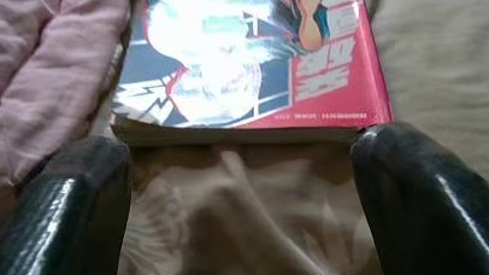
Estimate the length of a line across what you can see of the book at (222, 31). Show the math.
Real size ~ 14.8 cm
Endpoints: (133, 34), (370, 28)
Size in the image = sqrt((370 - 133)**2 + (34 - 28)**2) = 237 px
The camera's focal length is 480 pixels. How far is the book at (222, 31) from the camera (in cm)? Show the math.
Depth = focal length * real size / size in the image = 480 * 14.8 / 237 = 30.0 cm
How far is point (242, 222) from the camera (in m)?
0.238
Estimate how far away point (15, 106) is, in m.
0.257
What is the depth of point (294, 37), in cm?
29.7
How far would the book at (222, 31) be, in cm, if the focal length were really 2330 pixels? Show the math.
Depth = focal length * real size / size in the image = 2330 * 14.8 / 237 = 145.5 cm
